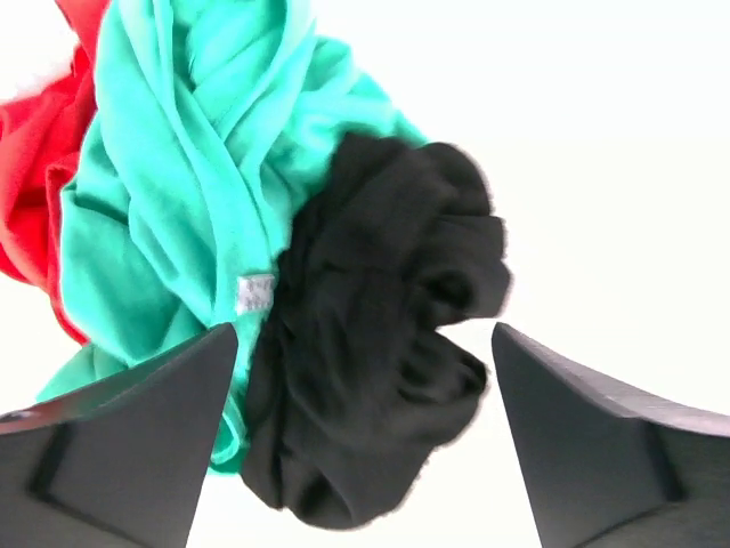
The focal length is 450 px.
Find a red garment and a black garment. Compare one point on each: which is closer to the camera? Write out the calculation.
Red garment: pixel (34, 171), depth ≈ 22.7 cm
Black garment: pixel (376, 377), depth ≈ 17.8 cm
Compare the depths: 17.8 < 22.7
Answer: black garment
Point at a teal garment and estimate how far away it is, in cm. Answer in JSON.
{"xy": [171, 184], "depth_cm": 17.9}
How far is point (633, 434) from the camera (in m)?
0.071
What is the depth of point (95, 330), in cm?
17.8
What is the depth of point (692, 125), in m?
0.481
